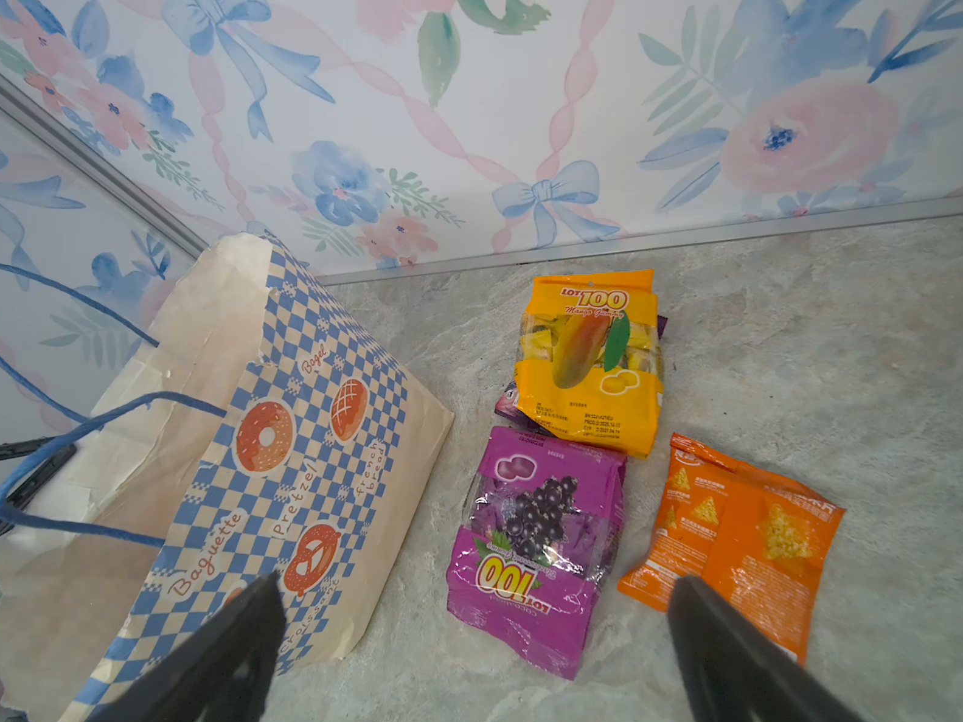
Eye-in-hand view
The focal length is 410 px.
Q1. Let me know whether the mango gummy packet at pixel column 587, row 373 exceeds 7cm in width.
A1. yes

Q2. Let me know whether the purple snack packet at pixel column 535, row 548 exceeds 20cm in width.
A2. no

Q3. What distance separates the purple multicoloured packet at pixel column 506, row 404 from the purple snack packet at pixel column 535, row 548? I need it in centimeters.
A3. 16.3cm

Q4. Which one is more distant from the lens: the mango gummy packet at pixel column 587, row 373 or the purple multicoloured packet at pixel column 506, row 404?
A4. the purple multicoloured packet

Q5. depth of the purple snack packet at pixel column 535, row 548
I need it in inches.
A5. 14.2in

